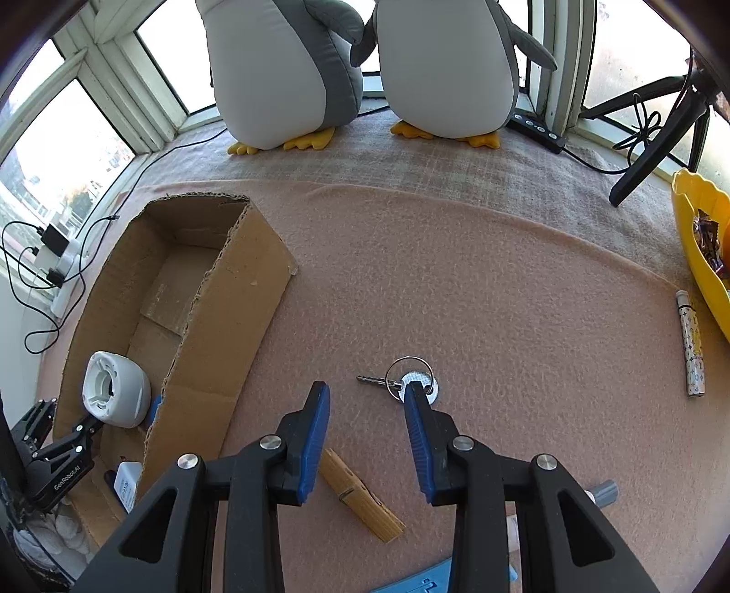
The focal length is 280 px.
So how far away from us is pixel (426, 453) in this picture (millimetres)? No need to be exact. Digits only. 76
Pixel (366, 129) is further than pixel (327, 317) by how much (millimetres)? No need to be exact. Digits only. 81
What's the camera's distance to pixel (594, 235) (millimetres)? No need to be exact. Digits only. 155
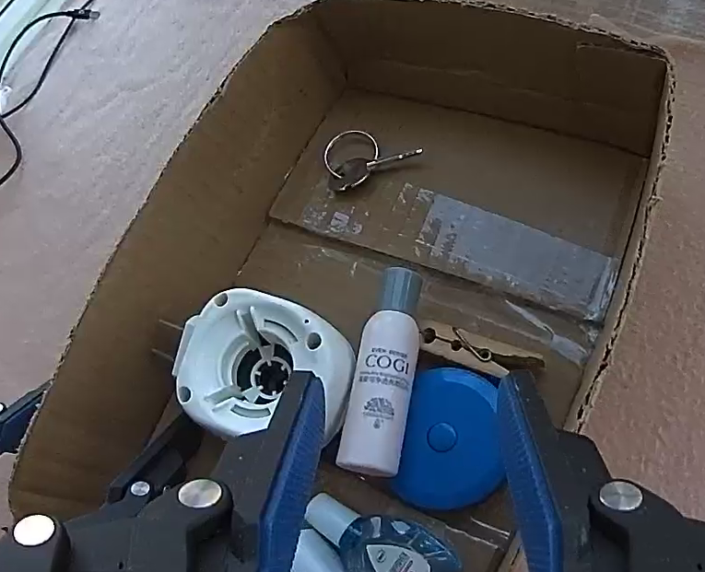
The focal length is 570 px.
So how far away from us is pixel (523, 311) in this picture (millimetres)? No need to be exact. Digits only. 203
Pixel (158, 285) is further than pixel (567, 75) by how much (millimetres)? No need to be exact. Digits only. 30
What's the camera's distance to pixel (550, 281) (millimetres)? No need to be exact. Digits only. 203
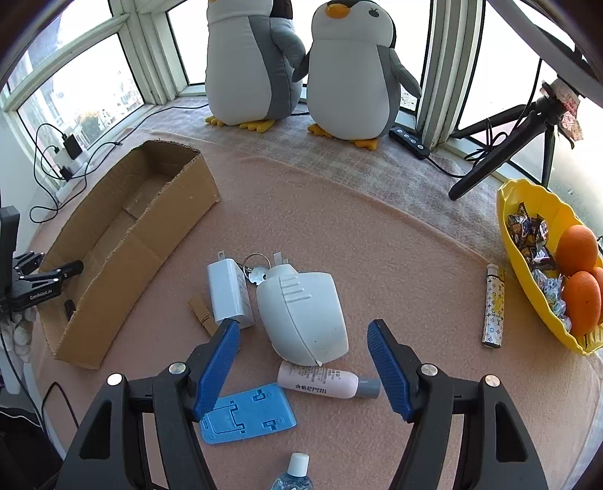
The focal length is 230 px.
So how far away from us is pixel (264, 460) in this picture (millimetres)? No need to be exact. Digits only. 126
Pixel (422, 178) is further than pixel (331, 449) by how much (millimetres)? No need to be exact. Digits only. 120
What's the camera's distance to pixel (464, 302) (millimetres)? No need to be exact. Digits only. 172
